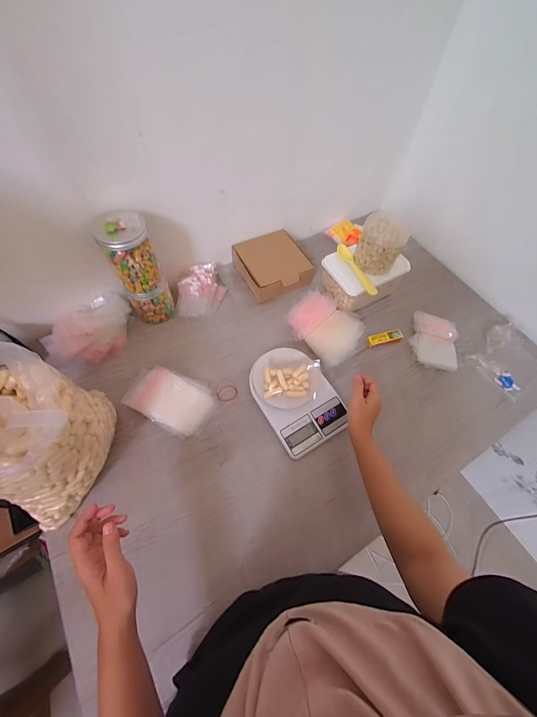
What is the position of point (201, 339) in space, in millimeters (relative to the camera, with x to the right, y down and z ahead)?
(-163, -46, 708)

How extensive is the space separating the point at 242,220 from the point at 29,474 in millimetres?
739

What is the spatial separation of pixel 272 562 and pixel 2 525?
0.83 metres

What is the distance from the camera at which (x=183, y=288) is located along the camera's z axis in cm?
72.0

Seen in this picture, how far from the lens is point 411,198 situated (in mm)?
885

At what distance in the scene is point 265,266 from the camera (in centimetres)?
73.9

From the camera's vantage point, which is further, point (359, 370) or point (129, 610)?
point (359, 370)

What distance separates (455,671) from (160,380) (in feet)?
1.86

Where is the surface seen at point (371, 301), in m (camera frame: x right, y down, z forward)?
(0.268, -0.150, 0.768)

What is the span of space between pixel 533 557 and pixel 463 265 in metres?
1.20

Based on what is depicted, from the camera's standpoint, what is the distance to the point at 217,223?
77.9 cm

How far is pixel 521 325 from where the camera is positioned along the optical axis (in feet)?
2.54

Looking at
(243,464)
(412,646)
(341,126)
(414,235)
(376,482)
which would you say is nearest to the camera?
(412,646)

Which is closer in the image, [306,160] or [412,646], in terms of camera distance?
[412,646]

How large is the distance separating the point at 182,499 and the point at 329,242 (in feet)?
2.59

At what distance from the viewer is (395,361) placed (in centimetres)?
69.9

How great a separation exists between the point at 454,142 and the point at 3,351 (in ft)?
3.25

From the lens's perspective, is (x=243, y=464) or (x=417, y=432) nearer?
(x=243, y=464)

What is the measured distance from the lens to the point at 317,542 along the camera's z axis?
1.684 ft

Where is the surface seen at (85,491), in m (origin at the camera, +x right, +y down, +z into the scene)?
(-0.313, 0.229, 0.504)

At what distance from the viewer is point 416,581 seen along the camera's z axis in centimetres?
37.2

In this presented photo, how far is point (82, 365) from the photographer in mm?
629

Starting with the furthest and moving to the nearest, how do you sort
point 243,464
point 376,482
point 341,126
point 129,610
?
1. point 341,126
2. point 243,464
3. point 376,482
4. point 129,610
